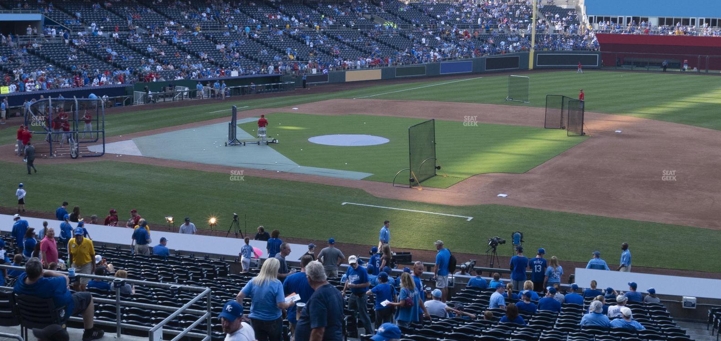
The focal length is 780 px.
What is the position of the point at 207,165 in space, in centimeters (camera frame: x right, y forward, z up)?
(-627, 3192, 20)

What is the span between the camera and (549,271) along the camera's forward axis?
1732cm

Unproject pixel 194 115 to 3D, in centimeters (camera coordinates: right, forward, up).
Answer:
(-976, 4574, 326)

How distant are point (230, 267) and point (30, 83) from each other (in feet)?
108

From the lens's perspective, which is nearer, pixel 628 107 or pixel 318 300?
pixel 318 300

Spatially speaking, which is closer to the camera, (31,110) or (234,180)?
(234,180)

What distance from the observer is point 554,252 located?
2152 centimetres

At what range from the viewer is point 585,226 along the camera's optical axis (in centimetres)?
2393

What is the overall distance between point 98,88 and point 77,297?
41.3 meters

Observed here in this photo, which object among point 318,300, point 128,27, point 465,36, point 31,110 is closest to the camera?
point 318,300

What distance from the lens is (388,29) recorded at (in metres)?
75.6

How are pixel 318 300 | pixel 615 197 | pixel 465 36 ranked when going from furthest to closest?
pixel 465 36, pixel 615 197, pixel 318 300

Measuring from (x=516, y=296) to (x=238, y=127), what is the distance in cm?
2739

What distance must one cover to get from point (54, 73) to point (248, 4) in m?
25.4

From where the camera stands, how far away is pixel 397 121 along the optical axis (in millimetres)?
43712

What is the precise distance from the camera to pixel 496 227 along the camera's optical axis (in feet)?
77.7

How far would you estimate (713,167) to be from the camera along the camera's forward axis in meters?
32.1

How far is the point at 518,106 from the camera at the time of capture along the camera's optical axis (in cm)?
5007

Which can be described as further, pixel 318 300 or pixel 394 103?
pixel 394 103

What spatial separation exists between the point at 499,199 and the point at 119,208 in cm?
1264

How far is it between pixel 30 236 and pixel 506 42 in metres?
67.4

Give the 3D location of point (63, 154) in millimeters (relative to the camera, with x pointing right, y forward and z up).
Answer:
(-12884, 33694, 689)

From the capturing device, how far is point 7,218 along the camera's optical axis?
69.9 feet
